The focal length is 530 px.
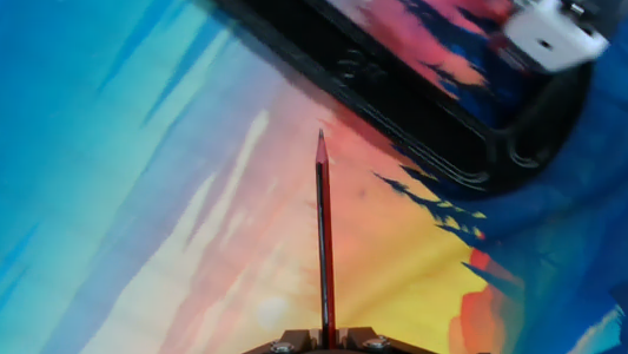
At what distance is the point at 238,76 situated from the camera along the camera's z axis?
0.364 m

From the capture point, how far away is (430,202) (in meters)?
0.375

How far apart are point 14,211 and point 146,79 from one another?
120 mm

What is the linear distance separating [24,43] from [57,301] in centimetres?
16.7

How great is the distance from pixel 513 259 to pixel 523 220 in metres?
0.030

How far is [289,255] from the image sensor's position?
0.367 meters

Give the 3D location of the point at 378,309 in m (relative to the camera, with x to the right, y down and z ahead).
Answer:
(0.046, 0.094, 0.372)

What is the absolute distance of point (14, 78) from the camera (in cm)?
35.1

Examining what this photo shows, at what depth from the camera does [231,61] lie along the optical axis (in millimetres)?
364

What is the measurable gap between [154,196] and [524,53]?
26.2cm

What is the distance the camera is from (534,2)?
1.033ft

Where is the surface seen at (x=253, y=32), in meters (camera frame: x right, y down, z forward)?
(-0.040, -0.096, 0.361)

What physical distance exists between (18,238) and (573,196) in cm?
37.6

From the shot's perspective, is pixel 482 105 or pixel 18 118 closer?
pixel 18 118

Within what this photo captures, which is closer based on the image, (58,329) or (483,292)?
(58,329)

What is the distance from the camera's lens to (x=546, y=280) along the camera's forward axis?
382mm

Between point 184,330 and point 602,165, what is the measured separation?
31.5 centimetres

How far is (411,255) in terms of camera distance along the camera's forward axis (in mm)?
374

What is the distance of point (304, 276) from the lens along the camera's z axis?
36.7cm

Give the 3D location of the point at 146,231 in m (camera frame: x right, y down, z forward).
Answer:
(-0.111, 0.037, 0.359)
